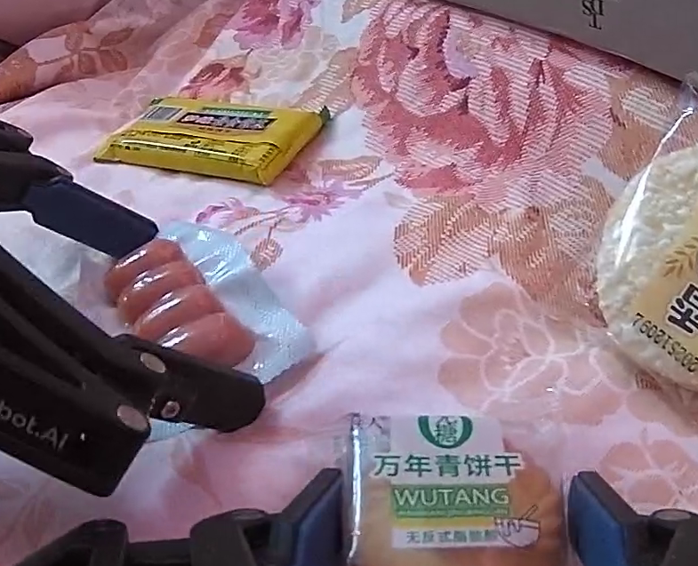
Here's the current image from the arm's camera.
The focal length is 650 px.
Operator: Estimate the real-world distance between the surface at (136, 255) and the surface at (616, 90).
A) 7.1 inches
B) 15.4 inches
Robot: A
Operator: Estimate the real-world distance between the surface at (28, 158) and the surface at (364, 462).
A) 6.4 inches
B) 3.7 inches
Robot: A
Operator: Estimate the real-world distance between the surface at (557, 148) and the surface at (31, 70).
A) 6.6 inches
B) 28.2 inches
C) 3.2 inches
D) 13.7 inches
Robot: D
